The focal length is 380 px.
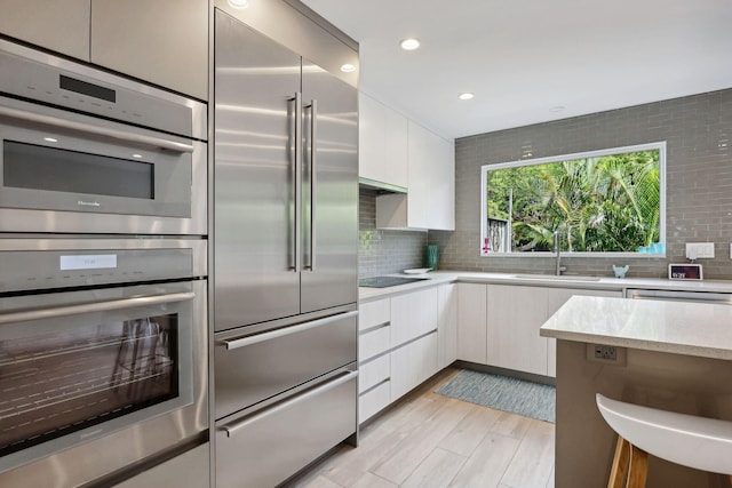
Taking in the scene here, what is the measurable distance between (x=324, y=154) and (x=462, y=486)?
6.18 feet

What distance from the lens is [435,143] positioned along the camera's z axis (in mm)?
3957

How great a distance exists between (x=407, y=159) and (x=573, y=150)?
5.47 ft

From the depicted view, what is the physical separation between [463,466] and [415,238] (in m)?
2.50

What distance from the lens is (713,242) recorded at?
309 cm

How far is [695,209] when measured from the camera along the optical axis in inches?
125

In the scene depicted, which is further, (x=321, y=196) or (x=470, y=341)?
(x=470, y=341)

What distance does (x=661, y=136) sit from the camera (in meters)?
3.29

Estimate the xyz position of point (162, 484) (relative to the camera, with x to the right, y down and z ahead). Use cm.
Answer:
(-74, 87, 138)

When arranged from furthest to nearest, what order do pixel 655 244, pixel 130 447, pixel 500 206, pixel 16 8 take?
pixel 500 206, pixel 655 244, pixel 130 447, pixel 16 8

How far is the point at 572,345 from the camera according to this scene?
159 centimetres

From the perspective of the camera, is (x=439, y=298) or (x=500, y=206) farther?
(x=500, y=206)

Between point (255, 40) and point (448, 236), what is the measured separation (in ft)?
10.5

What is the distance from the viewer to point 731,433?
1.10m

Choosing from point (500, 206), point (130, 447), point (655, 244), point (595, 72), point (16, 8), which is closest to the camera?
point (16, 8)

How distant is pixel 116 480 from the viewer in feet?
4.17

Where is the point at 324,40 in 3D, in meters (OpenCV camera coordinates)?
(-0.23, -1.11, 2.08)

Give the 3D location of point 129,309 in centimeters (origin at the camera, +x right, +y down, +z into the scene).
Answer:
(-80, 22, 128)

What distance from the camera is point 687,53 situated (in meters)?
2.45

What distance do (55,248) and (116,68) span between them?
0.61m

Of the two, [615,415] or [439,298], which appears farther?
[439,298]

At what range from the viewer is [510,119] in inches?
147

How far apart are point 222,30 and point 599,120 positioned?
343 centimetres
